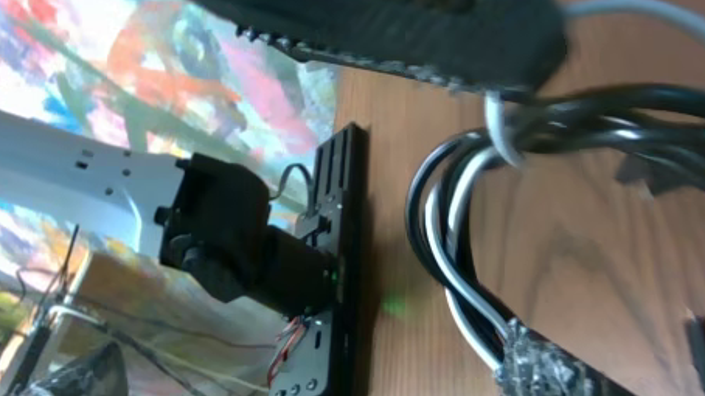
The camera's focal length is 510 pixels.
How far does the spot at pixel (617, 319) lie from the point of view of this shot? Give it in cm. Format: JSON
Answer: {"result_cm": 26.6}
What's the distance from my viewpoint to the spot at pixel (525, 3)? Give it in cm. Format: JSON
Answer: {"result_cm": 8.9}
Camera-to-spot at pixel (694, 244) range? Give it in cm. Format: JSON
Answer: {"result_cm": 25.9}
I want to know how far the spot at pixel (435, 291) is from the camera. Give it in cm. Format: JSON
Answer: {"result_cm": 36.6}
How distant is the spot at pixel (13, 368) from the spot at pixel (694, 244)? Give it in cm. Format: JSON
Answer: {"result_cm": 137.8}
